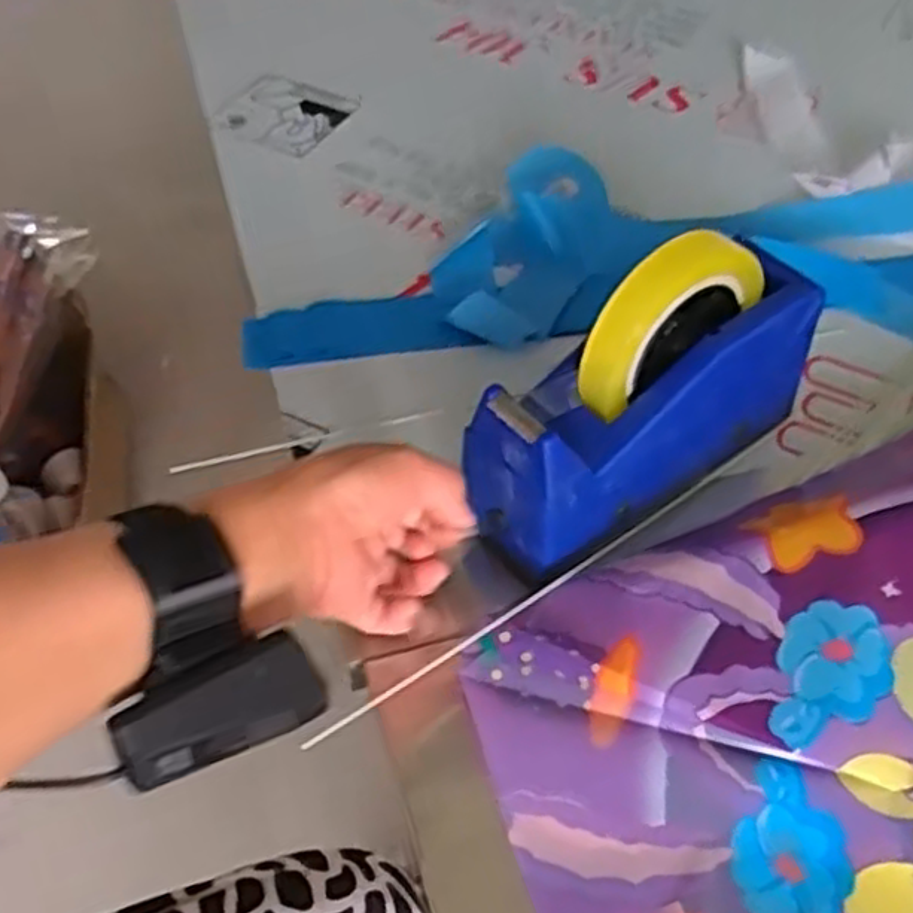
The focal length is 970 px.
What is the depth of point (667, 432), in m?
0.462
